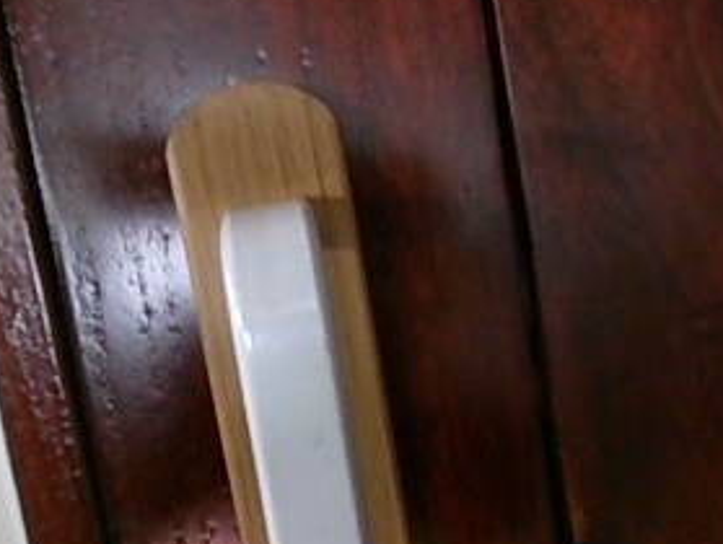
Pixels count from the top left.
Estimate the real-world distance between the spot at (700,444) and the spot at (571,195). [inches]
Going straight from the spot at (700,444) to the spot at (571,195) covers 1.9 inches.

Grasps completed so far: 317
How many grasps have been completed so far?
317 grasps have been completed so far.

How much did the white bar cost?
Can't tell from the photo.

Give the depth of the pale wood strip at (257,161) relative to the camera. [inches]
The z-distance from the camera to the pale wood strip at (257,161) is 6.5 inches.

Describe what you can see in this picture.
A glossy white bar lies along a light wooden piece with a rounded end, against dark reddish-brown wooden boards.

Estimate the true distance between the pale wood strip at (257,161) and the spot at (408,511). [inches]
The pale wood strip at (257,161) and the spot at (408,511) are 2.6 inches apart.

